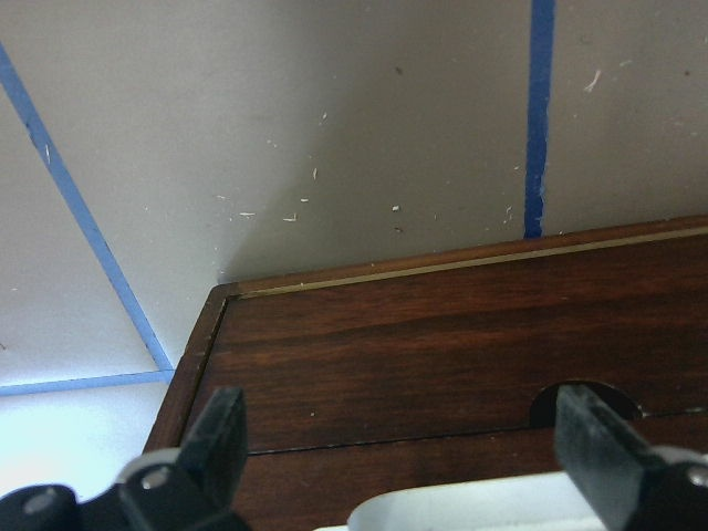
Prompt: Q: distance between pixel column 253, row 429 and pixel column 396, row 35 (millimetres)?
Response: Roughly 176 millimetres.

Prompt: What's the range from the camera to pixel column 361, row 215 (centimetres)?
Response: Around 27.3 centimetres.

